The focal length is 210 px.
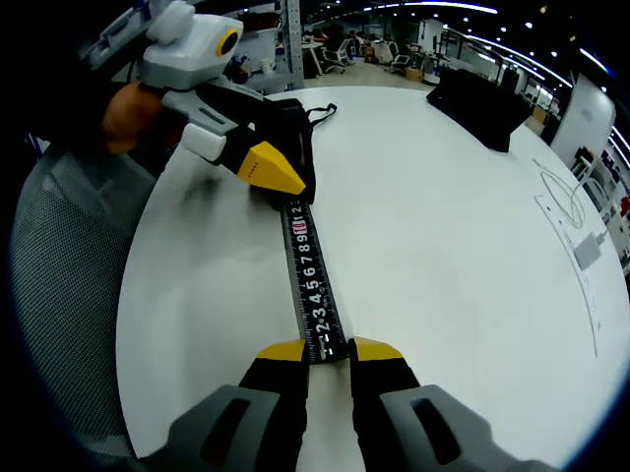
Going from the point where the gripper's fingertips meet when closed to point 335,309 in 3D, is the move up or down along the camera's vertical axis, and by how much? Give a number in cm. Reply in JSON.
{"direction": "up", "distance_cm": 2.0}

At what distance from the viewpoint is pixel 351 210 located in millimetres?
183

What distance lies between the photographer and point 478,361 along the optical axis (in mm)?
103

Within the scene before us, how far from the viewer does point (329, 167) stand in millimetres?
219

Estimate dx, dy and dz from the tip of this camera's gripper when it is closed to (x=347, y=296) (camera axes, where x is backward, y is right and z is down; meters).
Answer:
(-0.016, 0.013, -0.023)

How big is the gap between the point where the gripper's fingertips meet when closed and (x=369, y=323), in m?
0.028

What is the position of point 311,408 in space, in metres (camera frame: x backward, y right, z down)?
(-0.099, -0.007, 0.104)

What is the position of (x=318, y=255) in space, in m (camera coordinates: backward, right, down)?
(-0.144, -0.003, 0.010)

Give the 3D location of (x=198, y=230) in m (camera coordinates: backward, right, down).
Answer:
(-0.179, -0.123, -0.011)

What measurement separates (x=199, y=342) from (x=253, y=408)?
0.342ft

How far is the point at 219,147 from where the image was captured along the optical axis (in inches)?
4.76

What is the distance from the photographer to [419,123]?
29.4cm

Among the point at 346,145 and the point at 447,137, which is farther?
the point at 447,137

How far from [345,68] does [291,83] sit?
13.022 feet

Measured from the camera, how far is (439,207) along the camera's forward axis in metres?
0.184

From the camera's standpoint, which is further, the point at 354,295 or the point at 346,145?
the point at 346,145

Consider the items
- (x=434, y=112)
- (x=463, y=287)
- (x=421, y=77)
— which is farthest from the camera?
(x=421, y=77)

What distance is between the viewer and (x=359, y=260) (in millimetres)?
156

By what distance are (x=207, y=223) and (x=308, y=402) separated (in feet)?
0.585

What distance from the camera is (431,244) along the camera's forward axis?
0.529 ft

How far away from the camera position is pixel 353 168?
8.54 inches

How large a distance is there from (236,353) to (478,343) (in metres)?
0.177

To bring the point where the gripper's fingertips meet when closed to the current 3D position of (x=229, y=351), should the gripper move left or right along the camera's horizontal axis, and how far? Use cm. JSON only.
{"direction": "left", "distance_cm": 6.9}

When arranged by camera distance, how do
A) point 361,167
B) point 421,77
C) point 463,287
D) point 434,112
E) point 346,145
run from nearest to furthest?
point 463,287
point 361,167
point 346,145
point 434,112
point 421,77

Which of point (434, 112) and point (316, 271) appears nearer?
point (316, 271)

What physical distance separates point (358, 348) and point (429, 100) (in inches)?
20.94

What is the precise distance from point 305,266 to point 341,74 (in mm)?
4484
